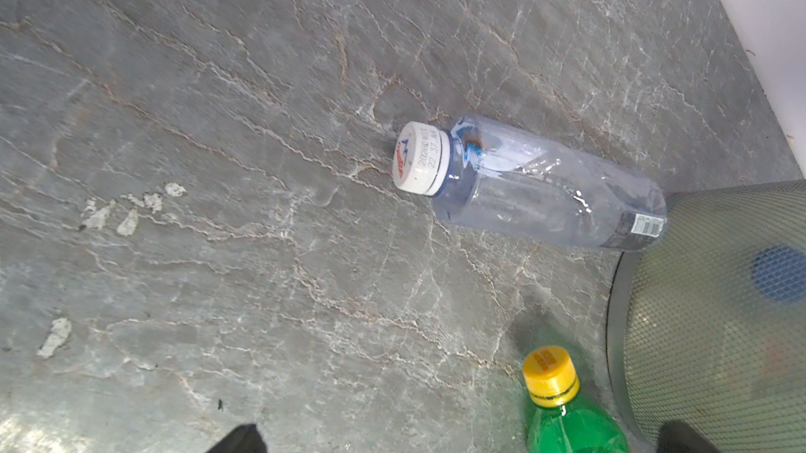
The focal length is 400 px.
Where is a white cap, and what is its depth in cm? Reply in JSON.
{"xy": [421, 159], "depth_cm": 18.5}
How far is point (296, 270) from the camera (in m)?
0.200
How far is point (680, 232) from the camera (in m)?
0.291
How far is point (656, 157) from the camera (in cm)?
33.5
